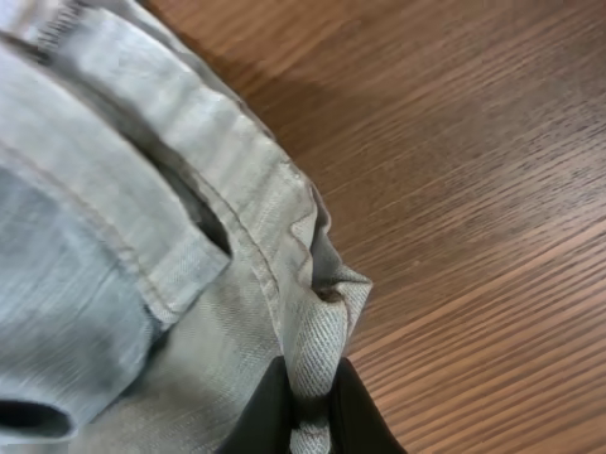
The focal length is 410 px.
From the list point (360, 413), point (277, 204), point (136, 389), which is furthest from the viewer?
point (136, 389)

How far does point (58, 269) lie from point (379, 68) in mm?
141

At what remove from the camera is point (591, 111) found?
0.152 metres

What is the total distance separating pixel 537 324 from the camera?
0.187 m

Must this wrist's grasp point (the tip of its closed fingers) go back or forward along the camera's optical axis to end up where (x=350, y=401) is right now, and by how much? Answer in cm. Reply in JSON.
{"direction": "back", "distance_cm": 2.6}

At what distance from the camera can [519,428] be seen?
210 mm

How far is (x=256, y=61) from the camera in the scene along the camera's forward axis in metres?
0.146

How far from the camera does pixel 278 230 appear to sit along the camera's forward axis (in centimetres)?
13.3

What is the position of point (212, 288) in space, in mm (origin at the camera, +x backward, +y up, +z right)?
(-145, -21, -31)

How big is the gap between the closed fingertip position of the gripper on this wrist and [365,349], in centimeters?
10.2

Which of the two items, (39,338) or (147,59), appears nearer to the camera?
(147,59)

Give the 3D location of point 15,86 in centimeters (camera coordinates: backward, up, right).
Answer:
(-13.8, 4.7, -9.5)

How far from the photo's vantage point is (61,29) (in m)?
0.136

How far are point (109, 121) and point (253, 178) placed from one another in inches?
2.18

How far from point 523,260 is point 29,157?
19.8cm

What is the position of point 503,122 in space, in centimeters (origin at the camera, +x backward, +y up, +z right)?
(-15.4, 4.0, 7.7)

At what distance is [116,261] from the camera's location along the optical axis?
151 millimetres

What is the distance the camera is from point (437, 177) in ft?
0.529

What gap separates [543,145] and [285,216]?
10.7 cm

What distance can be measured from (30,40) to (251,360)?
129 mm

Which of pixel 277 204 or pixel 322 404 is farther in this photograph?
pixel 277 204

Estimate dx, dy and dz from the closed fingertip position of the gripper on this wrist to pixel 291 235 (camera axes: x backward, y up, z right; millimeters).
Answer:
(-33, 32, -7)

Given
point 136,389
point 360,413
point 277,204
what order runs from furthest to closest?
point 136,389 → point 277,204 → point 360,413

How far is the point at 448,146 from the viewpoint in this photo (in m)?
0.157

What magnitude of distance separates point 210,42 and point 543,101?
0.125 meters

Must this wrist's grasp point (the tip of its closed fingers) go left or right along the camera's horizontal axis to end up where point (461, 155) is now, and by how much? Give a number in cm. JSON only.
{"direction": "right", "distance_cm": 5.9}

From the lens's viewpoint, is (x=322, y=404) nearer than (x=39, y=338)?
Yes
